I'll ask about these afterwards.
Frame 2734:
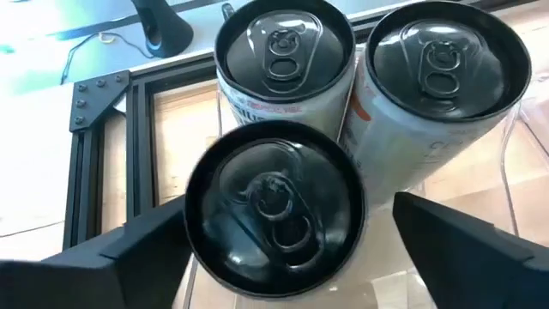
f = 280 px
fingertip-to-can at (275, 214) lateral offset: 1.0 cm left
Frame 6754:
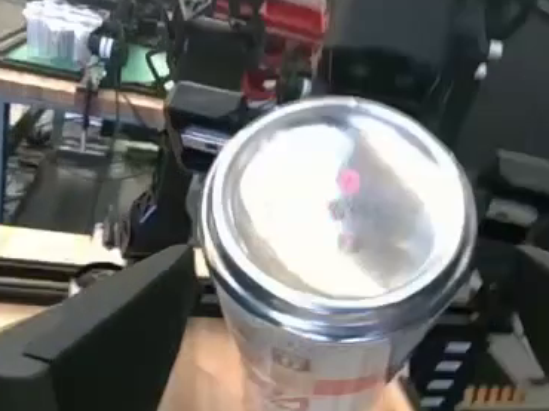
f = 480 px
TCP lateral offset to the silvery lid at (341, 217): 0.4 cm left
